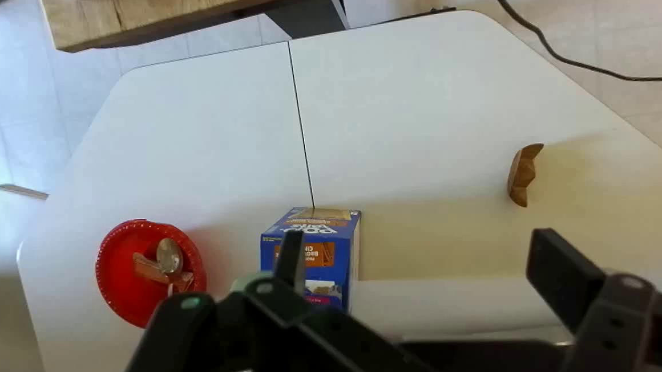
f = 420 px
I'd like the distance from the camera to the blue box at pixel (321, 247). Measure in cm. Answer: 40.7 cm
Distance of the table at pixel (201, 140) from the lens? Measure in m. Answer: 0.557 m
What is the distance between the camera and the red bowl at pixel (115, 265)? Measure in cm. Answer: 56.8 cm
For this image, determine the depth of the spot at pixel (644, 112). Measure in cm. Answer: 115.5 cm
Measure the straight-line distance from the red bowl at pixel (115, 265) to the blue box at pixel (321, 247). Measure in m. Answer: 0.326 m
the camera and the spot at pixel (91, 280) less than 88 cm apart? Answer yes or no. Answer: yes
